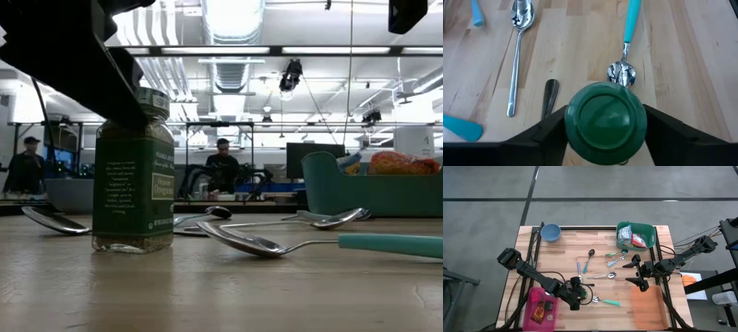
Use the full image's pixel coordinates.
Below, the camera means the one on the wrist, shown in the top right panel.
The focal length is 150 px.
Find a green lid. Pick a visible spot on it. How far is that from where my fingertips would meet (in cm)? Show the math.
Where the fingertips would meet: pixel (605, 110), depth ≈ 11.0 cm
Green lid: pixel (605, 122), depth ≈ 7.8 cm
Ahead = object depth - fingertip depth = 7.8 - 11.0 = -3.2 cm
Right of the fingertips ≈ -0.3 cm
Down from the fingertips ≈ 0.1 cm
Distance = √(ahead² + right² + down²) = √((-3.2)² + (-0.3)² + 0.1²) = 3.2 cm
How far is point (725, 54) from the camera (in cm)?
20.6
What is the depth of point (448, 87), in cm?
21.5
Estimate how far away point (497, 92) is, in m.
0.207
